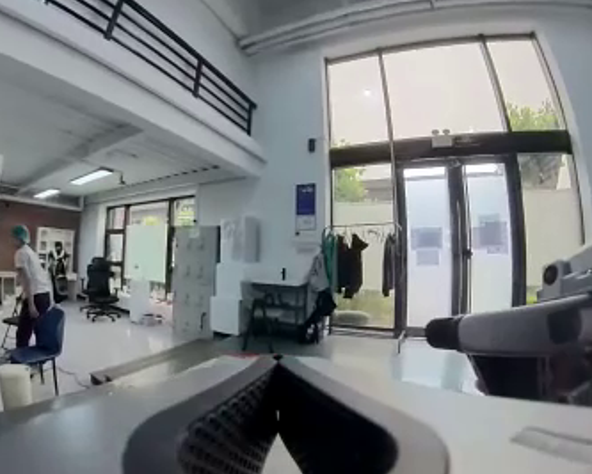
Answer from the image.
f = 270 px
the spot at x=329, y=258 z distance from camera (meters): 3.38
the spot at x=320, y=322 z-depth (meters): 3.41
nearer item, the spot at x=299, y=34 vs the spot at x=72, y=142: spot at x=72, y=142
the spot at x=320, y=322 distance from the spot at x=386, y=52 (meters): 4.31
camera range to the spot at x=312, y=252 (meters): 3.69
camera range to the spot at x=397, y=121 (meters): 3.65
